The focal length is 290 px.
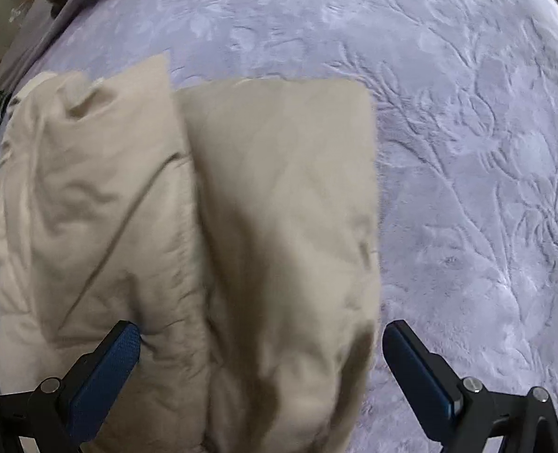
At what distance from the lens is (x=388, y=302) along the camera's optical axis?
0.157 meters

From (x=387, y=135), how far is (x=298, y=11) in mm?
146

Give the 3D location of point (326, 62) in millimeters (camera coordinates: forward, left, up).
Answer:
(188, -36, 122)

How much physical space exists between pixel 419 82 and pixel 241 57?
146 mm

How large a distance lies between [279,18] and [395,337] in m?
0.257

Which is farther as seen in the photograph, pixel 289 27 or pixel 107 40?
pixel 107 40

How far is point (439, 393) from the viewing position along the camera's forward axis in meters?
0.063

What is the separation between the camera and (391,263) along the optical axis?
0.524 ft

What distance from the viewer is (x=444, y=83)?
158 millimetres

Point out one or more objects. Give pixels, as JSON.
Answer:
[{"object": "jacket", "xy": [184, 249]}]

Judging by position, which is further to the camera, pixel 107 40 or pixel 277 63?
pixel 107 40

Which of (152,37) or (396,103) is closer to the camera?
(396,103)

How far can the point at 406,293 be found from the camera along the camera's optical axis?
0.155 meters

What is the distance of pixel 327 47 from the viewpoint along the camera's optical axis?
7.44 inches

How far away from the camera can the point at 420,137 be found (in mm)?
161

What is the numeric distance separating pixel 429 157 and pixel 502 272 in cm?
8.7

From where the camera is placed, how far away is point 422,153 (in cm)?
16.0

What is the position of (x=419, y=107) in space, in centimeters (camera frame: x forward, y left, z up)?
(16.4, -9.4, 8.0)
